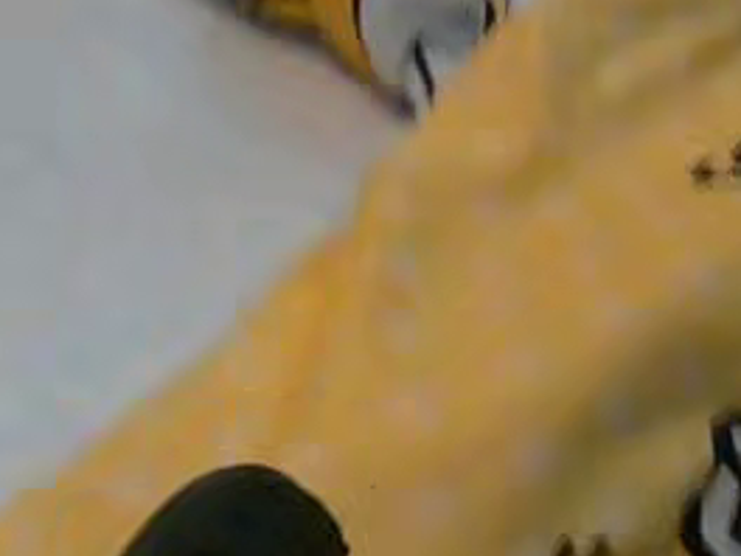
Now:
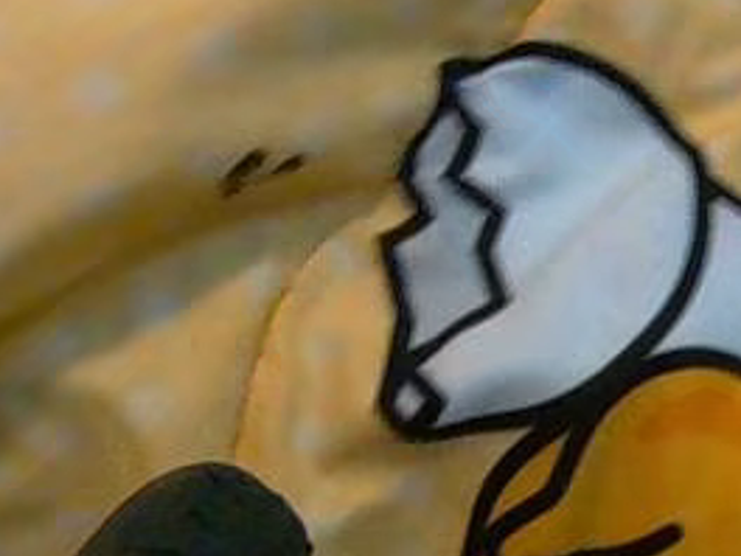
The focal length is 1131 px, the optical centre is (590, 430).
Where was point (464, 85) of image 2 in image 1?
[736, 438]
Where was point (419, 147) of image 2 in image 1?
[700, 506]
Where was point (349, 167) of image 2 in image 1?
[639, 536]
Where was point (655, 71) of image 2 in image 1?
out of view
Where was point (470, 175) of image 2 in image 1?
out of view
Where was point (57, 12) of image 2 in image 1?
[370, 429]
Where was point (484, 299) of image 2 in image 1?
out of view
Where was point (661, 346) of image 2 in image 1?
out of view
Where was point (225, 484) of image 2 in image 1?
on the gripper
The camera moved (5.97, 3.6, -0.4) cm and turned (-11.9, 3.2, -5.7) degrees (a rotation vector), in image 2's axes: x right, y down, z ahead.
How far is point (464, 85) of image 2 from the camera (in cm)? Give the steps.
In image 1: (736, 438)
Lens distortion: small
Without the rotation = (736, 438) rotated by (11.9, -3.2, 5.7) degrees = (685, 213)
Disparity in x = 685 − 464 = 221 px
Pixels from centre = 685 − 590 = 95 px
Depth = (focal length × move right − pixels from centre × move ahead) / disparity = (1131 × 5.97 − 95 × (-0.4)) / 221 = (6752.07 − (-38)) / 221 = 6790.07 / 221 = 30.7 cm
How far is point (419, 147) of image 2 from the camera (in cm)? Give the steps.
In image 1: (700, 506)
Lens distortion: small
Without the rotation = (700, 506) rotated by (11.9, -3.2, 5.7) degrees = (641, 278)
Disparity in x = 641 − 419 = 222 px
Pixels from centre = 641 − 590 = 51 px
Depth = (focal length × move right − pixels from centre × move ahead) / disparity = (1131 × 5.97 − 51 × (-0.4)) / 222 = (6752.07 − (-20.4)) / 222 = 6772.47 / 222 = 30.5 cm
